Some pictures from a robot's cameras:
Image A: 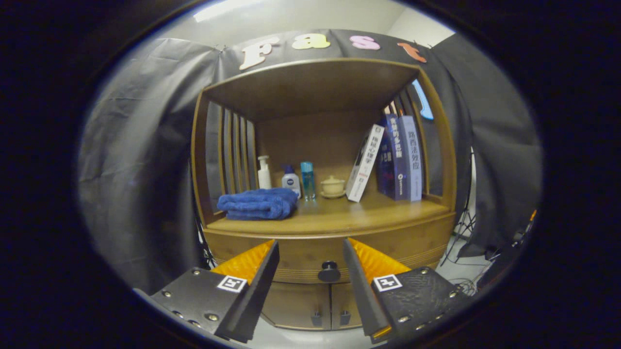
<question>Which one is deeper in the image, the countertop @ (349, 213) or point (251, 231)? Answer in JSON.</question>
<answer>{"value": "countertop @ (349, 213)"}</answer>
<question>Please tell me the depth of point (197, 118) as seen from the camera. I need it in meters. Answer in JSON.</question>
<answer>{"value_m": 0.275}</answer>
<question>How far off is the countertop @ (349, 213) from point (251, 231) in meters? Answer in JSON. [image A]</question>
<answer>{"value_m": 0.213}</answer>
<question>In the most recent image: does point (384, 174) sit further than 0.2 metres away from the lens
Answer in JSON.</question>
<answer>{"value": true}</answer>
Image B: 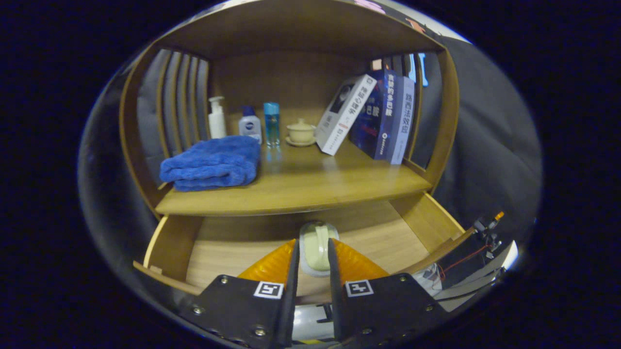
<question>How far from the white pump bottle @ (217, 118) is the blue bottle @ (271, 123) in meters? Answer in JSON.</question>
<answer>{"value_m": 0.158}</answer>
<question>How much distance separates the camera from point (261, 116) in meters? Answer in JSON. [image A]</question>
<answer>{"value_m": 0.555}</answer>
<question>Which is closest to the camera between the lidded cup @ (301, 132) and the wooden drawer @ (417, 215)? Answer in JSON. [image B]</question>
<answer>{"value": "wooden drawer"}</answer>
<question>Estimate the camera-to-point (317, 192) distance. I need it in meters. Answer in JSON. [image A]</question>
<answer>{"value_m": 0.613}</answer>
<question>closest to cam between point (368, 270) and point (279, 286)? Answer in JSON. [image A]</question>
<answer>{"value": "point (368, 270)"}</answer>
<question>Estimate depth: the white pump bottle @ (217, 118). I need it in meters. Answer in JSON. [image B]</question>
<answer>{"value_m": 0.337}</answer>
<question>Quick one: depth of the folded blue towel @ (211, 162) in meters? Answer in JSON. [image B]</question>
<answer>{"value_m": 0.217}</answer>
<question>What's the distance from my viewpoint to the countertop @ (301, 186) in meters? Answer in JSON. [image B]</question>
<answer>{"value_m": 0.261}</answer>
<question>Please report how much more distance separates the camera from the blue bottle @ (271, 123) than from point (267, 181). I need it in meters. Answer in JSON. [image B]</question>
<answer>{"value_m": 0.115}</answer>
